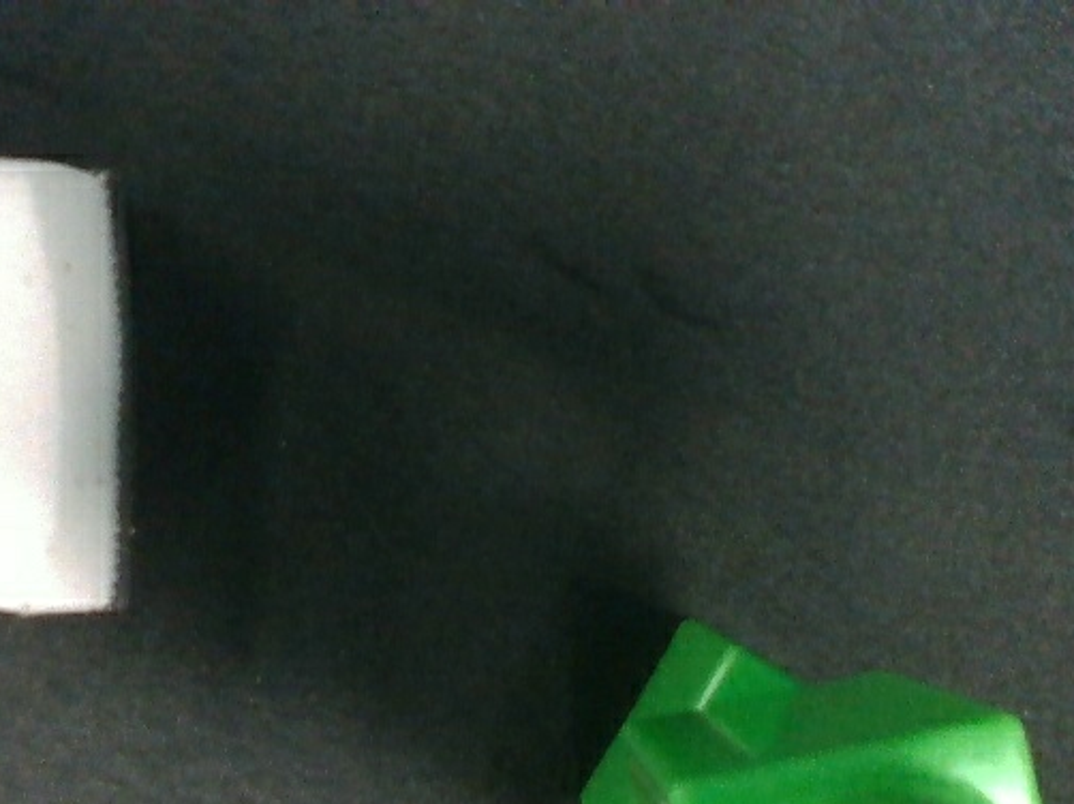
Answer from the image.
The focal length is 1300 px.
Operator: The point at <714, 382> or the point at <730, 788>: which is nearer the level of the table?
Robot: The point at <714, 382>
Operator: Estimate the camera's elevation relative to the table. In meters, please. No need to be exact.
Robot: 0.19 m
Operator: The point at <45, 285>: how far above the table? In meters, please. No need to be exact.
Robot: 0.03 m
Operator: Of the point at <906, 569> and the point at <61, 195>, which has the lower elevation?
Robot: The point at <906, 569>
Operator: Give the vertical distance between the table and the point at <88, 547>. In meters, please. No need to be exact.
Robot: 0.02 m
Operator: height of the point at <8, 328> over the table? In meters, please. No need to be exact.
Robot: 0.03 m
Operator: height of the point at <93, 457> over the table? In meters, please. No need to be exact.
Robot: 0.02 m
